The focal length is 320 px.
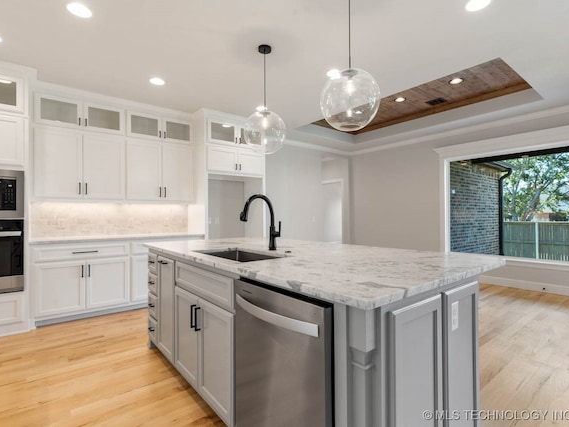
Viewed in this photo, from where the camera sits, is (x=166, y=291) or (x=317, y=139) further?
(x=317, y=139)

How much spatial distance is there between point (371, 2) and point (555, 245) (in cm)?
467

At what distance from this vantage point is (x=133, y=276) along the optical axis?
12.6ft

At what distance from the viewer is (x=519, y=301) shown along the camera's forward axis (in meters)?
4.12

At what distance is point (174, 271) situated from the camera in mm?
2214

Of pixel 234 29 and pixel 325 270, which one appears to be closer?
pixel 325 270

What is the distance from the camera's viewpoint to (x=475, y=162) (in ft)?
18.1

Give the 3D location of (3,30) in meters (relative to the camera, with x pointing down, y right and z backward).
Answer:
(-1.48, -2.27, -2.56)

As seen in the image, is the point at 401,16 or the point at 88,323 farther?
the point at 88,323

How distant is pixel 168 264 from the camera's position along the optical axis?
2.32 meters

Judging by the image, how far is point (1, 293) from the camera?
10.1 ft

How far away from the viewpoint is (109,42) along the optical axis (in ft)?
8.97

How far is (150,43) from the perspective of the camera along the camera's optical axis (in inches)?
109

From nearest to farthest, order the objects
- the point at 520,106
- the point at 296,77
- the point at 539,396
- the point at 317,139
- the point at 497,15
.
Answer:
the point at 539,396 < the point at 497,15 < the point at 296,77 < the point at 520,106 < the point at 317,139

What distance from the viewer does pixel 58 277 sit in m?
3.41

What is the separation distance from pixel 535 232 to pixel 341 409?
541cm

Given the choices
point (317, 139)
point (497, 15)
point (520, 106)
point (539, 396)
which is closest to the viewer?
point (539, 396)

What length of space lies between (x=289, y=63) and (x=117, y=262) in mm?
2940

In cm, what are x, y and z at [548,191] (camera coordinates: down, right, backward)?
(-34, 402, -484)

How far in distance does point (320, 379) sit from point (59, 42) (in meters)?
3.33

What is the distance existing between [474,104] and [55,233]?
234 inches

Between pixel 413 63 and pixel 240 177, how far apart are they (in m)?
2.91

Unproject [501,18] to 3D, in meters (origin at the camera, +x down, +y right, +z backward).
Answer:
(-1.49, 1.66, -2.43)
